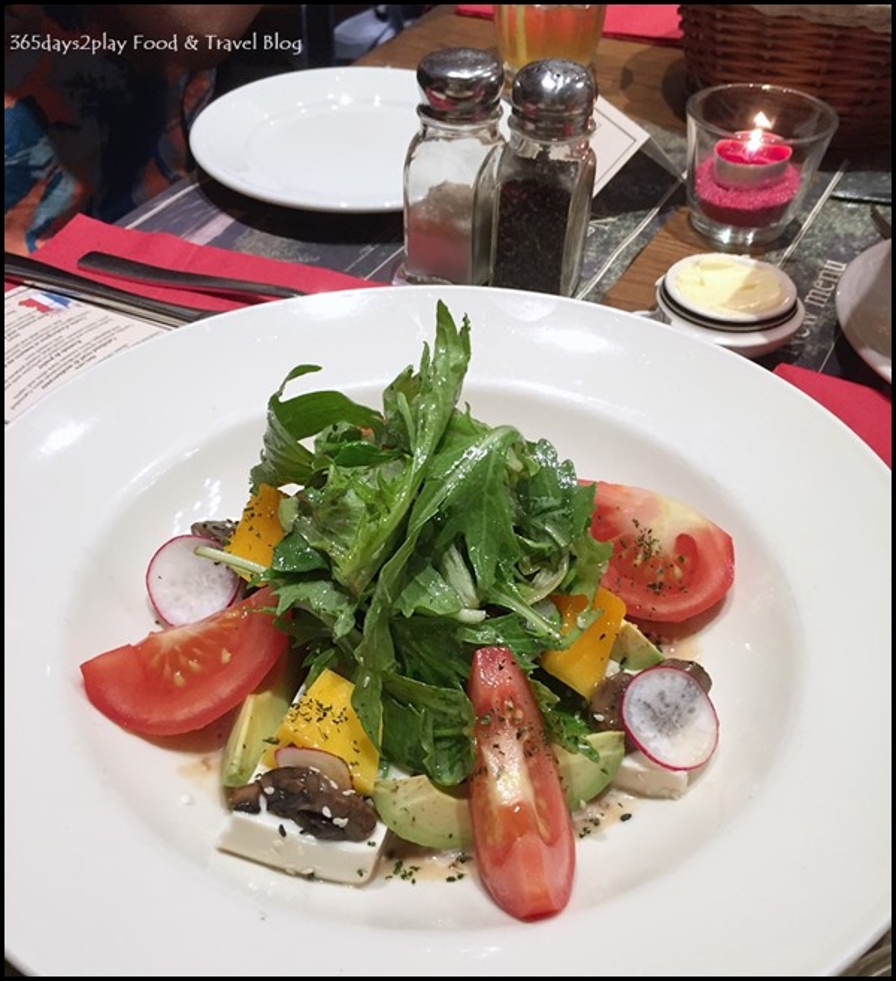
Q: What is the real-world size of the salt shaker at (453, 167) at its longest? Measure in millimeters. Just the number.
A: 97
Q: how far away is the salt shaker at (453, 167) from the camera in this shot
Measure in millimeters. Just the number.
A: 579
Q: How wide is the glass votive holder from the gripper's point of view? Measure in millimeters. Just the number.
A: 77
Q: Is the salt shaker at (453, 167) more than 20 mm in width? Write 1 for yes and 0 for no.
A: 1
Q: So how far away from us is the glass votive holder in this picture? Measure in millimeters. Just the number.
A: 625
